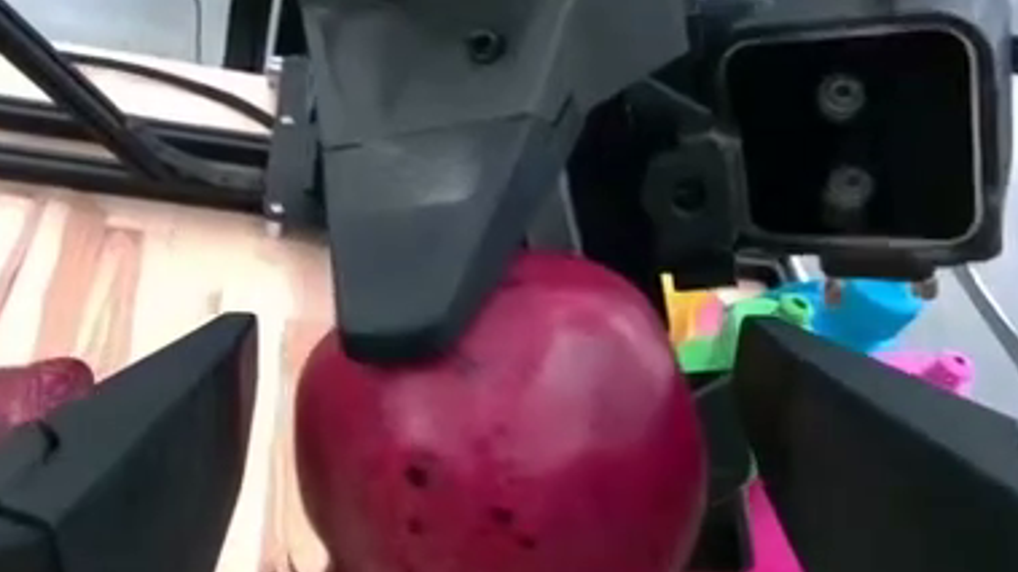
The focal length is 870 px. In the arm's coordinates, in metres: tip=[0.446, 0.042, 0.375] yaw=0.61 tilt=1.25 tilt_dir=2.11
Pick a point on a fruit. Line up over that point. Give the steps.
Fruit: at (503, 460)
Spot straight below the gripper: (503, 348)
Error right in the picture ~ -0.002 m
Error up in the picture ~ -0.018 m
Picture right, in the arm's axes = (cos(yaw), sin(yaw)) = (cos(0.61), sin(0.61)) = (0.820, 0.573)
Picture up, in the arm's axes = (-sin(yaw), cos(yaw)) = (-0.573, 0.820)
Move = error right * picture right + error up * picture up = -0.002 * (0.820, 0.573) + (-0.018) * (-0.573, 0.820) = (0.009, -0.016) m
Target = tip + move = (0.446, 0.042) + (0.009, -0.016) = (0.455, 0.026) m
Distance to move = sqrt(0.009**2 + (-0.016)**2) = 0.018 m
Lined up before the move (within 0.02 m)? 0.018 < 0.02, so yes
